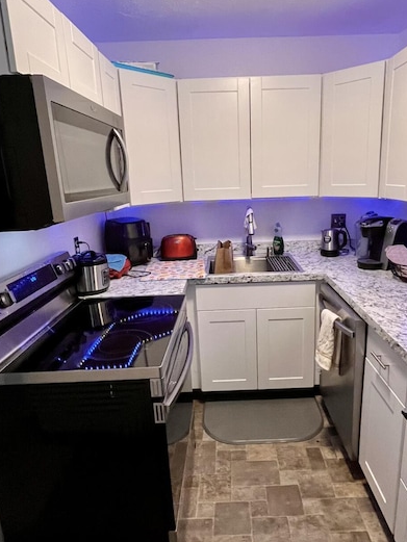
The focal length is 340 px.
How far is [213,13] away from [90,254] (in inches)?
64.8

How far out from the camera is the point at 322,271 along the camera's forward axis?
2.17 metres

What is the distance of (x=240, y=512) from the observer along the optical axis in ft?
5.43

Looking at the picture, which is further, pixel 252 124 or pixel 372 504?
pixel 252 124

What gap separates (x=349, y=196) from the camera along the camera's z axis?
2.27 meters

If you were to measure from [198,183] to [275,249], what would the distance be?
77 centimetres

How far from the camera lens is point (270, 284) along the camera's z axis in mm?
2195

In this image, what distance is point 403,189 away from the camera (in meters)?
1.88

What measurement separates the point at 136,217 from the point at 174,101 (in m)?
0.91

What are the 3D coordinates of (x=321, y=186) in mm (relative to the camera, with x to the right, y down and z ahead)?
(849, -609, 2393)

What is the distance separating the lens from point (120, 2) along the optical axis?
1961 millimetres

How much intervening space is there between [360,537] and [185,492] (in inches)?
32.5

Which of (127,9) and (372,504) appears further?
(127,9)

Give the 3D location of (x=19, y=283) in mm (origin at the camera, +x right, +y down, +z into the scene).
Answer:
(-728, 45, 1435)

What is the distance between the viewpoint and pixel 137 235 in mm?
2506

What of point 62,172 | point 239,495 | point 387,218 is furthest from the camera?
point 387,218

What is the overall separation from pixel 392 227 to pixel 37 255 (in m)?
2.07

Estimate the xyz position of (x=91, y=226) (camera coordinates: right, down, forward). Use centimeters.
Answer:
(-74, -31, 236)

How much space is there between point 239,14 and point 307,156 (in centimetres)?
97

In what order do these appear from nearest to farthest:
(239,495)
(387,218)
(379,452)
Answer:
(379,452)
(239,495)
(387,218)

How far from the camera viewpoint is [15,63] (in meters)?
1.09

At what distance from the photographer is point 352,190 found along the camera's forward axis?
2.26 m
